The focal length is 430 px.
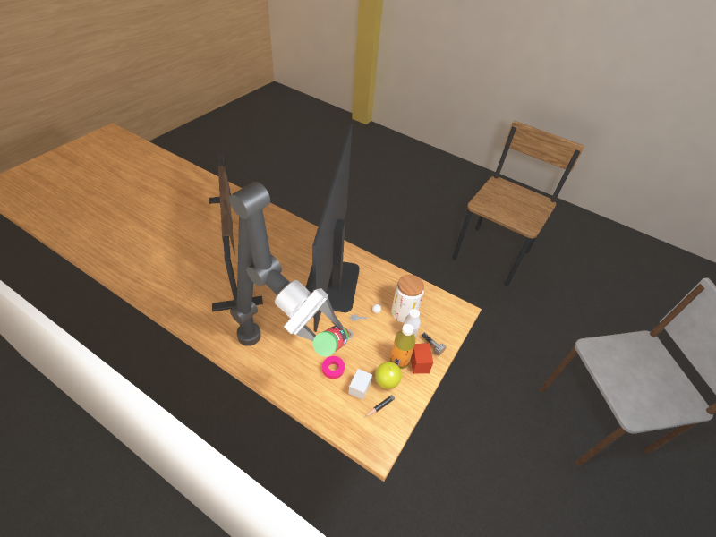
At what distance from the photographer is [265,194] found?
2.738 feet

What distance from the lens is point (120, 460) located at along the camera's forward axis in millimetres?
1936

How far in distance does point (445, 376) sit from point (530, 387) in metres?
0.459

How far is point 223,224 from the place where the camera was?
1333 mm

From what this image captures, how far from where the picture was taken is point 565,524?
1.878 meters

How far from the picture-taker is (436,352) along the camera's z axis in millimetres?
1310

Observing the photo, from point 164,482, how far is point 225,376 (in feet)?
1.781

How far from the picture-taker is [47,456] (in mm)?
1926

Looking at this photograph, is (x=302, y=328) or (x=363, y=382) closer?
(x=302, y=328)

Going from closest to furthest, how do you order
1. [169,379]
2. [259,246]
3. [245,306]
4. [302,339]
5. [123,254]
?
[259,246], [245,306], [302,339], [123,254], [169,379]

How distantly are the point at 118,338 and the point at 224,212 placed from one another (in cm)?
143.6

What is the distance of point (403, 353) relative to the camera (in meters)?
1.222

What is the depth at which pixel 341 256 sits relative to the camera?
4.434 ft

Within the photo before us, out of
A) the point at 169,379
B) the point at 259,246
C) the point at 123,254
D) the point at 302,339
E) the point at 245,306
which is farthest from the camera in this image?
the point at 169,379

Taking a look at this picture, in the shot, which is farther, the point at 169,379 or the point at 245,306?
the point at 169,379

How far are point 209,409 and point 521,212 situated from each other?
2.053 metres

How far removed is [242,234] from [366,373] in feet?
1.809

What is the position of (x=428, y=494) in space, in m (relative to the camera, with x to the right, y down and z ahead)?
(0.315, 1.012, 1.924)

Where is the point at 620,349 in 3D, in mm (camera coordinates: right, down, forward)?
(1200, 370, 1963)

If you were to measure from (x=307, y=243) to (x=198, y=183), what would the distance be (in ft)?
1.937

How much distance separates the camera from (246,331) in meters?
1.270

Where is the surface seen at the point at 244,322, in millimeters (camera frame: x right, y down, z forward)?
(-326, 156, 1236)
